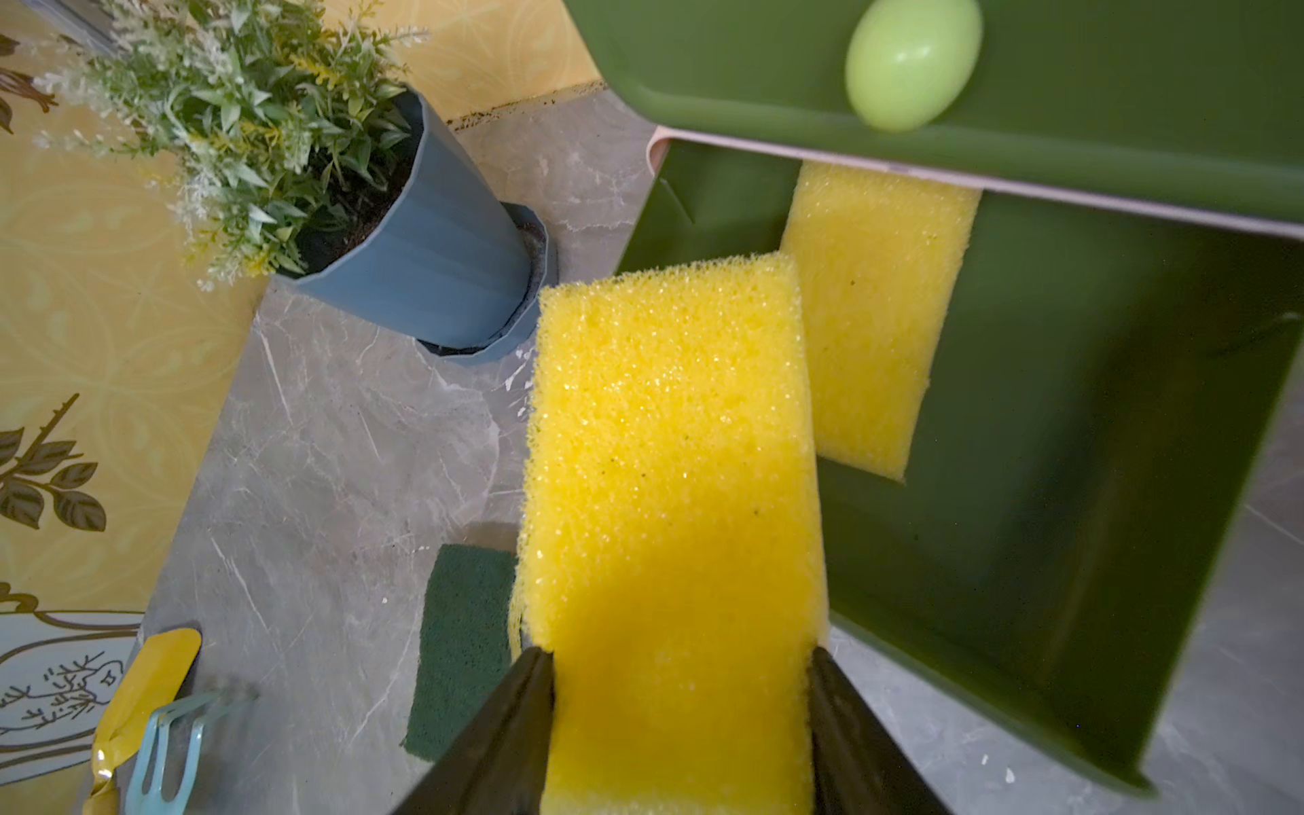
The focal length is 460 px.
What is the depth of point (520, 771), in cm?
7.6
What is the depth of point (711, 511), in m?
0.092
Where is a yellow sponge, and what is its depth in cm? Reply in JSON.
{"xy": [672, 553], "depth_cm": 9.0}
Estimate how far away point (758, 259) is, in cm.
10.8
